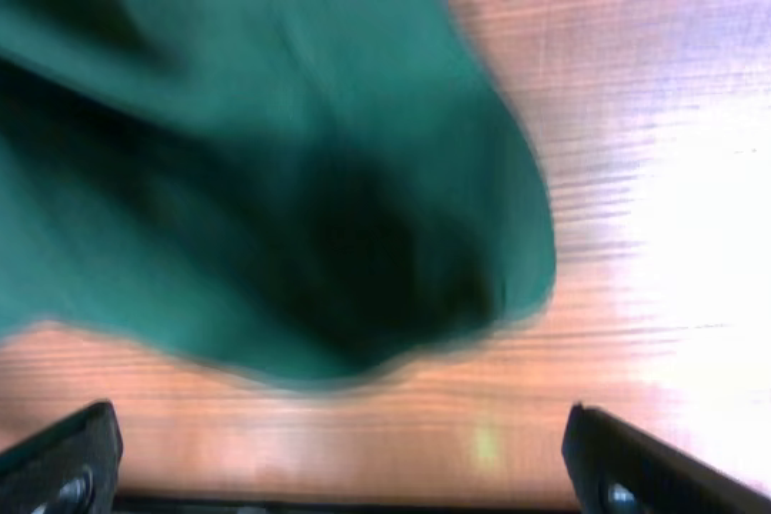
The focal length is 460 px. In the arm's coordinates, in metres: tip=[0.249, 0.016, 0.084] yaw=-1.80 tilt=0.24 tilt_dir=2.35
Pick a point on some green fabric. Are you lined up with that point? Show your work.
Green fabric: pixel (219, 179)
Where the gripper would land: (387, 200)
Offset right in the picture: about -0.064 m
Offset up in the picture: about 0.003 m
Picture right, in the arm's axes = (cos(yaw), sin(yaw)) = (cos(-1.80), sin(-1.80)) = (-0.227, -0.974)
Picture up, in the arm's axes = (-sin(yaw), cos(yaw)) = (0.974, -0.227)
Move = offset right * picture right + offset up * picture up = -0.064 * (-0.227, -0.974) + 0.003 * (0.974, -0.227) = (0.017, 0.062) m
Target = tip + move = (0.249, 0.016) + (0.017, 0.062) = (0.266, 0.078) m
Length of the move = sqrt(0.017^2 + 0.062^2) = 0.064 m
Lined up (within 0.02 m)? 0.064 >= 0.02, so no
